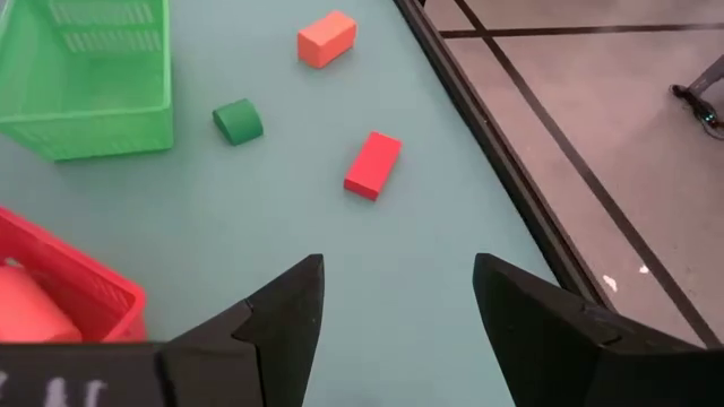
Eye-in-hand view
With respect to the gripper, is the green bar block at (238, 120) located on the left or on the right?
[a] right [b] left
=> b
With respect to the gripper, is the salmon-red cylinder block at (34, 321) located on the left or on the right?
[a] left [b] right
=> a
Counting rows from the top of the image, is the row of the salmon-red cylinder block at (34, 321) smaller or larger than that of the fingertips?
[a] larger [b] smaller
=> a
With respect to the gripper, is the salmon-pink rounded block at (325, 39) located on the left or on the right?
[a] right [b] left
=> b
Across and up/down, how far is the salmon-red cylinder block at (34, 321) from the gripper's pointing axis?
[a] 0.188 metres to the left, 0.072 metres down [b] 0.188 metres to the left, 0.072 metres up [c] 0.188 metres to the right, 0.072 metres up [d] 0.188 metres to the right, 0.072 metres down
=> a
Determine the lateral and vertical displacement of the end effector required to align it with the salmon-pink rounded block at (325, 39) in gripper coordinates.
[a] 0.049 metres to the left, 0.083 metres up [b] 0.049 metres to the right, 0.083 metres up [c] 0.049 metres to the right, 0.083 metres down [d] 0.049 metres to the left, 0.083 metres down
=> a
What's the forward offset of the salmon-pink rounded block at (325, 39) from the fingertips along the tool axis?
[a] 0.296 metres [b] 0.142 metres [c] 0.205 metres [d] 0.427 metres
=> a
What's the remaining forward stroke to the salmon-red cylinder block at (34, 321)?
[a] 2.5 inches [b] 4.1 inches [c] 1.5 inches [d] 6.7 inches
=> a
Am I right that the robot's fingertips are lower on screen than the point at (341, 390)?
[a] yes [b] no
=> b
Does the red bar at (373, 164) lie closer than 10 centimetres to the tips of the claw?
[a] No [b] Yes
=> a
